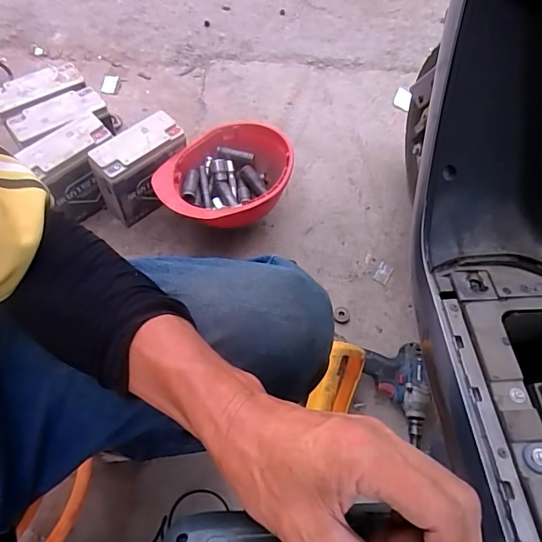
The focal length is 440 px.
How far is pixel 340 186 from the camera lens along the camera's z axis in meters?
0.983

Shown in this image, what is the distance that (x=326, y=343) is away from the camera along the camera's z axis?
0.367 meters

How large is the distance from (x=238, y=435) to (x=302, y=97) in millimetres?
995

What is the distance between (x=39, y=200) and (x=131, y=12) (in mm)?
1061

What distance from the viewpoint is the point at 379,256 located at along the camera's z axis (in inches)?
35.55

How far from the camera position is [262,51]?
1.150 m

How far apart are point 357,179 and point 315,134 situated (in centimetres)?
16.0

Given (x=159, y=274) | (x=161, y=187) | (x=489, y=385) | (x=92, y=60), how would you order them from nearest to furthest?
(x=159, y=274)
(x=489, y=385)
(x=161, y=187)
(x=92, y=60)

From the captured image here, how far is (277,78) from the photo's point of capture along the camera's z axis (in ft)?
3.616

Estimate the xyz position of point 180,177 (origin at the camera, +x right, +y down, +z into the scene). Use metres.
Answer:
(-0.175, -0.181, 0.840)

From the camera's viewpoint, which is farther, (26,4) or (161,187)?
(26,4)

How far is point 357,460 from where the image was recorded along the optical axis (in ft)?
0.694

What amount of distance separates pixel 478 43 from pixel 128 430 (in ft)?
1.674

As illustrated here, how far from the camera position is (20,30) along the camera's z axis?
108.5 centimetres

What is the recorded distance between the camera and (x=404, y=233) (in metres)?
0.923

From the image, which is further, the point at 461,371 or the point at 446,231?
the point at 446,231

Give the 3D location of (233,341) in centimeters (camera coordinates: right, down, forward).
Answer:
(-3.0, 5.6, 34.8)

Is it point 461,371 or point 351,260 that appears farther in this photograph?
point 351,260

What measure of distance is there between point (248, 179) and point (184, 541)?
72.7cm

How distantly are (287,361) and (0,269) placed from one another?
0.221 m

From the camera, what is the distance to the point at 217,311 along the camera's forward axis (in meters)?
0.354

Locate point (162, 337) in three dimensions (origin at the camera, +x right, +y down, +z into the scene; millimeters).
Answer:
(-74, 45, 295)

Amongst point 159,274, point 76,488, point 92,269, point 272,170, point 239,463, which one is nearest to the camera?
point 239,463
